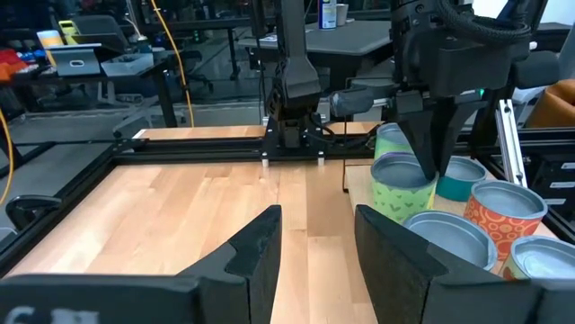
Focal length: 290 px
Tell me which way, left or right, the TCP should go for the can at x=542, y=256. Answer: right
How far past the fingertips, in the pointing direction, is the can at x=542, y=256 (cm)? Leave out the unit. Answer: 9.8
For the can at x=542, y=256, give the up-or-down offset from the gripper's boresight in the wrist image. Use cm. Answer: down by 9.3
